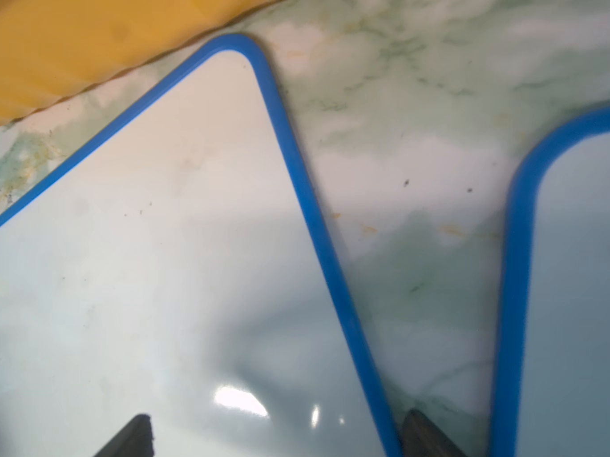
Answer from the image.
> For alignment with the blue strip at <238, 43>, what lateral step should the arm take? [centimetres] Number only. Use signs: + is right.
-1.2
> How far does the hand need to go straight ahead to be even with the blue strip at <238, 43>? [centimetres] Number only.
8.1
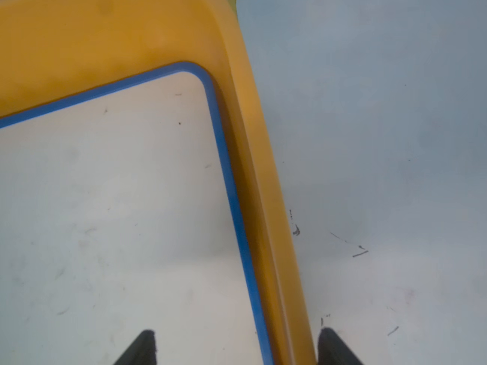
> For alignment with the whiteboard at <47, 237>, what lateral step should the arm take? [centimetres] Number only. Count right as positive.
-12.3
> How far does the hand need to go straight ahead to be even with the whiteboard at <47, 237>? [centimetres] Number only.
7.8
